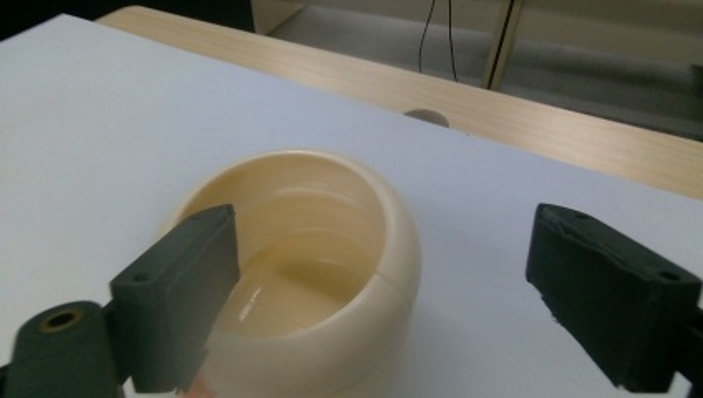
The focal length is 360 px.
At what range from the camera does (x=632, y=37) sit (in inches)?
42.49

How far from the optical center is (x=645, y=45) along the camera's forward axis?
1.080 m

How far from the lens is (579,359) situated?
0.185 metres

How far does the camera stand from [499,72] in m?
1.334

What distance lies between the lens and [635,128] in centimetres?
32.6

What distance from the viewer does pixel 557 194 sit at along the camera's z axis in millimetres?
255

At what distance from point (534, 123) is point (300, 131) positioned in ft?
0.716

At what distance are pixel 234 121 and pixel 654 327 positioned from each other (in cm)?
32.3

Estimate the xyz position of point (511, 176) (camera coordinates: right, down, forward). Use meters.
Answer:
(0.121, -0.017, 0.269)

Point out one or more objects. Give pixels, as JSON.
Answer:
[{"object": "cup", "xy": [332, 249]}]

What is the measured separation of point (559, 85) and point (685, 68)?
506 mm

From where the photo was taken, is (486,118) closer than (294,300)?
No

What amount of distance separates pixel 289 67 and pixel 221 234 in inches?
15.00

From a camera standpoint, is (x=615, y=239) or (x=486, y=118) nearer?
(x=615, y=239)

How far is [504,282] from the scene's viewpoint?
214mm

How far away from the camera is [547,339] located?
7.56 inches

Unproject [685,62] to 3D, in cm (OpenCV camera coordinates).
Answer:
(100.0, -41.0, 106.8)
